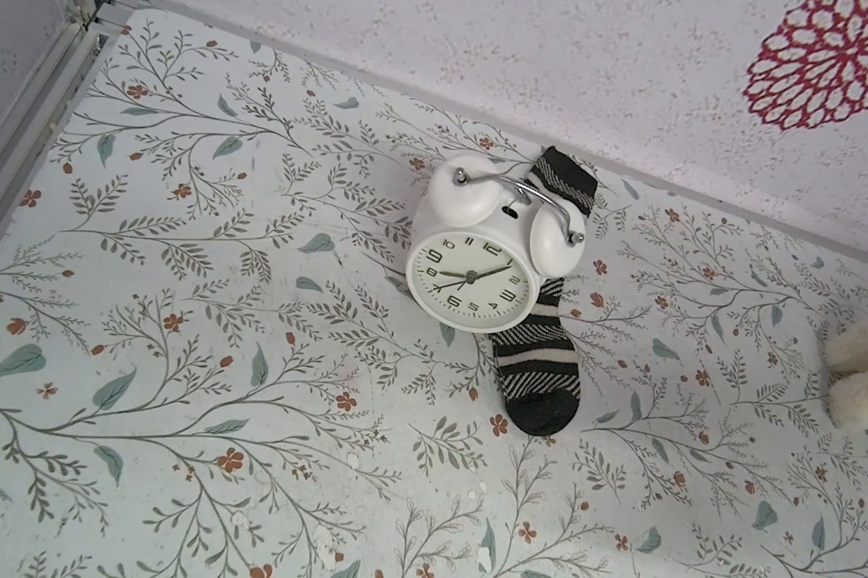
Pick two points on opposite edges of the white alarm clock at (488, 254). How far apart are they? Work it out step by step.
Actual size ≈ 12.5 cm
Edge pixels: (454, 327), (524, 179)
Size in the image = √((524 - 454)² + (327 - 179)²) = 164 px
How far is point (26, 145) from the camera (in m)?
0.385
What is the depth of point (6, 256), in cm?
33.2
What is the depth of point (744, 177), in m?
0.590
